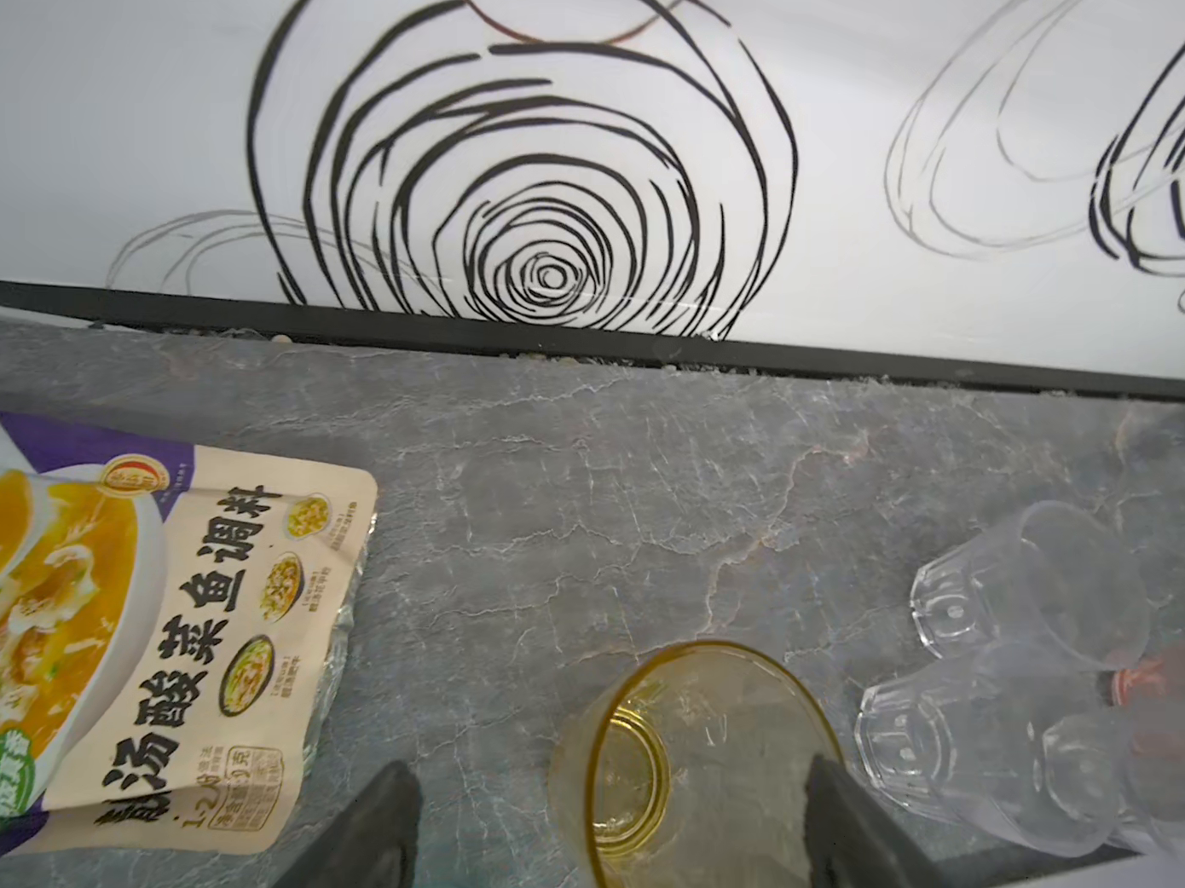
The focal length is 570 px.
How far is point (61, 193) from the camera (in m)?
0.292
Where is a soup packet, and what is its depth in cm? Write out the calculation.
Position in the image: (77, 597)
Edges: (89, 427), (89, 845)
Size in the image = 845 - 427 = 418 px
Physical size ~ 16.8 cm
Depth = focal length * physical size / size in the image = 570 * 16.8 / 418 = 22.9 cm
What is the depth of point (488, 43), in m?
0.260
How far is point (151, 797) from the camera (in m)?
0.221
